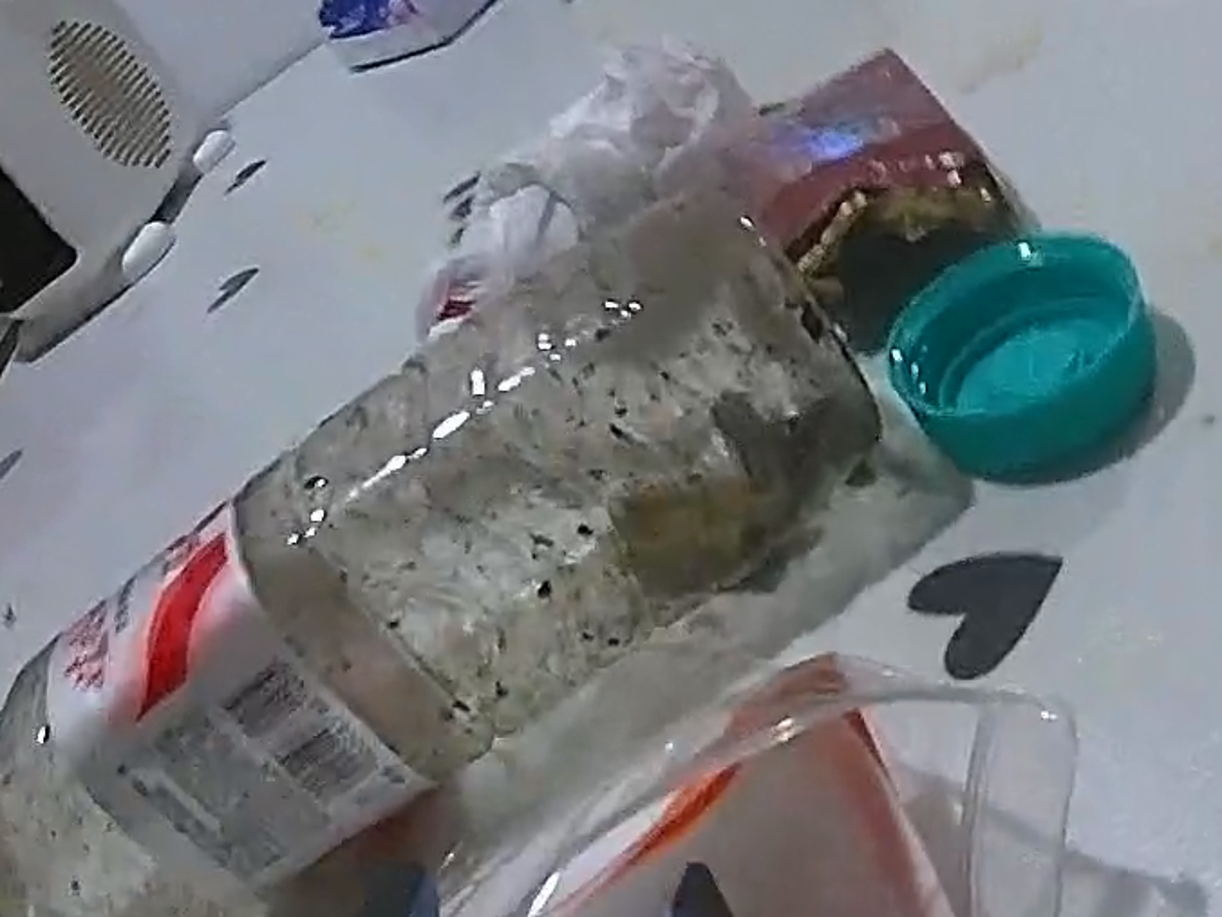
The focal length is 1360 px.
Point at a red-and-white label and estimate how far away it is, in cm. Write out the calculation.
Pixel: (203, 735)
Edge pixels: (115, 593), (311, 862)
Size in the image = √((311 - 115)² + (862 - 593)²) = 333 px
Real size ≈ 6.2 cm
Depth = focal length · real size / size in the image = 1360 · 6.2 / 333 = 25.3 cm
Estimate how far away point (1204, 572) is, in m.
0.19
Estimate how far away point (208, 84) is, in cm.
94.8
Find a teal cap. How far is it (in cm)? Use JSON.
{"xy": [1025, 351], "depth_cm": 23.9}
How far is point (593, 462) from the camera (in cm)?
23.8
